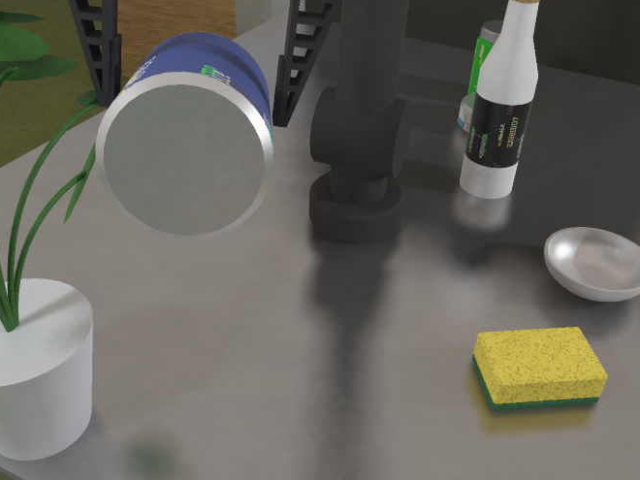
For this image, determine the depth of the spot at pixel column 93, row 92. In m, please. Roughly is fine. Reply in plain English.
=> The picture puts the spot at pixel column 93, row 92 at a depth of 0.46 metres.
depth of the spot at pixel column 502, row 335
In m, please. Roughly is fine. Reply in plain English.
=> From the viewpoint of this photo, the spot at pixel column 502, row 335 is 0.55 metres away.
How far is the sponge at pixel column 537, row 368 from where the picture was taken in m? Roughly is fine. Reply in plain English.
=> In this image, the depth of the sponge at pixel column 537, row 368 is roughly 0.53 metres.
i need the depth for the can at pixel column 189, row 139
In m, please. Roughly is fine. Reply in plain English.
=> The range from the camera to the can at pixel column 189, row 139 is 0.28 metres.
